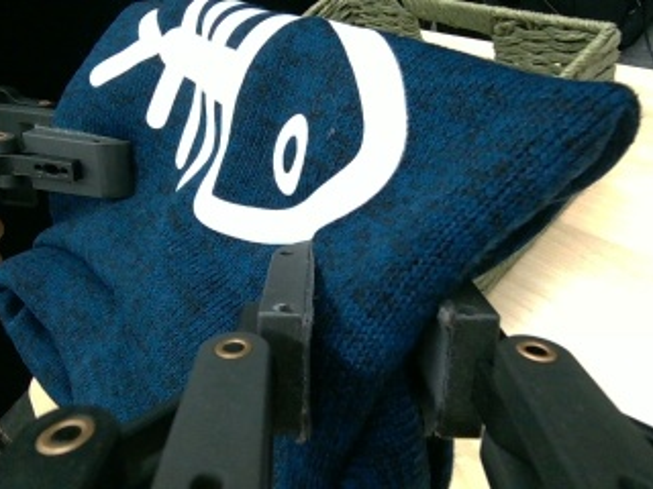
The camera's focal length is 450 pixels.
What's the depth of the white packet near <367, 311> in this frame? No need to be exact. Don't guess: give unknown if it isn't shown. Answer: unknown
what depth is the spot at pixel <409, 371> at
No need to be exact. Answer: Looking through the camera, the spot at pixel <409, 371> is about 9 cm away.
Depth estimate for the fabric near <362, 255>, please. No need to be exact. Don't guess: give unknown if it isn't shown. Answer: The fabric near <362, 255> appears at a camera distance of 9 cm.
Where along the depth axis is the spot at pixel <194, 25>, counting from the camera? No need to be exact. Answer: Measured from the camera, the spot at pixel <194, 25> is 17 cm away.
